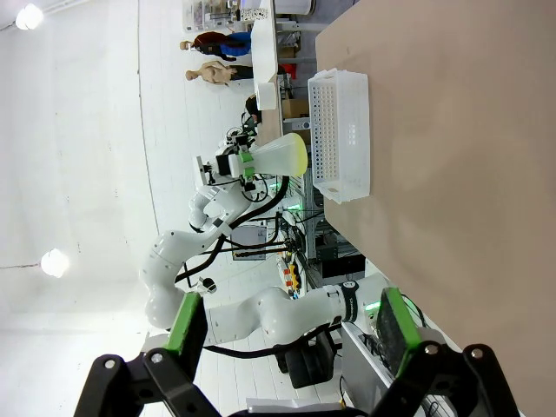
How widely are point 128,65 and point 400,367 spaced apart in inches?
180.32

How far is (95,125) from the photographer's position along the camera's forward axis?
3702 millimetres

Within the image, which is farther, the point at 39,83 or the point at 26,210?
the point at 26,210

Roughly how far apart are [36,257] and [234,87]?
4.029 metres

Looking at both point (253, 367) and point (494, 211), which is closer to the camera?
point (494, 211)

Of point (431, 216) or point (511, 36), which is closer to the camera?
point (511, 36)

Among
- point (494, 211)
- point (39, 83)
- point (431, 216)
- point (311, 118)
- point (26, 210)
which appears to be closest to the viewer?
point (494, 211)

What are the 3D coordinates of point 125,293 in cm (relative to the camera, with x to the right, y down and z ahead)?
(-225.4, 116.6, 410.8)

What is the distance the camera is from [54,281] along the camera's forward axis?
4044 mm

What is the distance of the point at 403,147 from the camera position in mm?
521

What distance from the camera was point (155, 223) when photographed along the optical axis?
4202 millimetres

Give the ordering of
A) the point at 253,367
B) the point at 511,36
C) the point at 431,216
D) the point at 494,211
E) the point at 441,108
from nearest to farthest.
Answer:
1. the point at 511,36
2. the point at 494,211
3. the point at 441,108
4. the point at 431,216
5. the point at 253,367

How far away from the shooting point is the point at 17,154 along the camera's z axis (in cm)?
347.8

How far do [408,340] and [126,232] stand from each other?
4.621 meters

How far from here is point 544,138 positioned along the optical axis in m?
0.233

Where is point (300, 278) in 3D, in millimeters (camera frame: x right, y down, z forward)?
(133, 432, 2051)

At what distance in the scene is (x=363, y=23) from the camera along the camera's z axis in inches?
22.41

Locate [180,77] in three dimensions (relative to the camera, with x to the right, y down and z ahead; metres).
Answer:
(-1.339, -1.817, 3.809)

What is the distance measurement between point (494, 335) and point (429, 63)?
397 mm

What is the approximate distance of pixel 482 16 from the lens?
270mm

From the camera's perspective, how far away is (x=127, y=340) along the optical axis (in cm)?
333.6

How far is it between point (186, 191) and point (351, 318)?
3.681 metres

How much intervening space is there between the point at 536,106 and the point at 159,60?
172.95 inches
